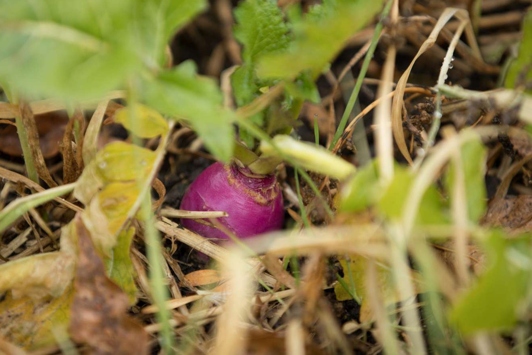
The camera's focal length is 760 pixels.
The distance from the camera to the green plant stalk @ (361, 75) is 50 centimetres.
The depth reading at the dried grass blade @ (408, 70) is 50 centimetres.
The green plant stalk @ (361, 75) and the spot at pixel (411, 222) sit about 14 centimetres from each other.
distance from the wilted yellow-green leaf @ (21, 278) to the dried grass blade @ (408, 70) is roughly 28 centimetres
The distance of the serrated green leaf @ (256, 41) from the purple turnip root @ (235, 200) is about 11 centimetres.
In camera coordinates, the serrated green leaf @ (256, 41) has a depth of 47 centimetres.
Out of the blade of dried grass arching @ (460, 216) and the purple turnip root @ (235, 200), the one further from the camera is the purple turnip root.
